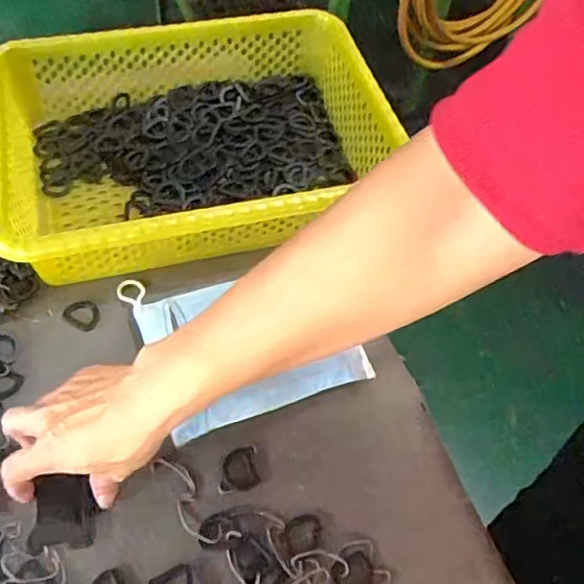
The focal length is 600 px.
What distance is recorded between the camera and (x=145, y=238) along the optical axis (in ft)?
1.488

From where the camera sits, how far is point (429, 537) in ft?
1.436

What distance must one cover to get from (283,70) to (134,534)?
48.7 centimetres

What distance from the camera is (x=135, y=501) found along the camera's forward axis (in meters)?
0.427

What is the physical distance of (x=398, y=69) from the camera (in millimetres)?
1386

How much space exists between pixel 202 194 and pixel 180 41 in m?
0.165

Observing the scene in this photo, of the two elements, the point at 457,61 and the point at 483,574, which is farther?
the point at 457,61

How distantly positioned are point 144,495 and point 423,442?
0.690 feet

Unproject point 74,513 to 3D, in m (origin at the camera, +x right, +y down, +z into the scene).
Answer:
(-0.150, 0.151, 0.419)

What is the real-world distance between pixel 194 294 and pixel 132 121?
22.1 cm

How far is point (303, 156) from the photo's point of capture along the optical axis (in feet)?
2.005

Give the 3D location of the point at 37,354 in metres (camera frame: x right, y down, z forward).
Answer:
(-0.206, 0.050, 0.482)

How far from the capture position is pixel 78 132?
23.74 inches

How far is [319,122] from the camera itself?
63.6 cm

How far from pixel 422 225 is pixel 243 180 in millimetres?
333

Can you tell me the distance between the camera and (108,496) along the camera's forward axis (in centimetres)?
42.0

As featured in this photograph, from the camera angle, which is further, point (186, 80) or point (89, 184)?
point (186, 80)

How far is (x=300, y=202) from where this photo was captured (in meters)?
0.482

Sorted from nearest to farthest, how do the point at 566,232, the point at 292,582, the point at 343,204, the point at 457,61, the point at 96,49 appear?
the point at 566,232 → the point at 343,204 → the point at 292,582 → the point at 96,49 → the point at 457,61

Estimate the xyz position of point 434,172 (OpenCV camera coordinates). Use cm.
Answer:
(6.5, -5.5, 27.7)

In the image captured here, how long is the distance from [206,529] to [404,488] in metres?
0.145

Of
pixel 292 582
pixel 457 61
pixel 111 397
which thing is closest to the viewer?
pixel 111 397

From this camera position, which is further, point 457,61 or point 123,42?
point 457,61
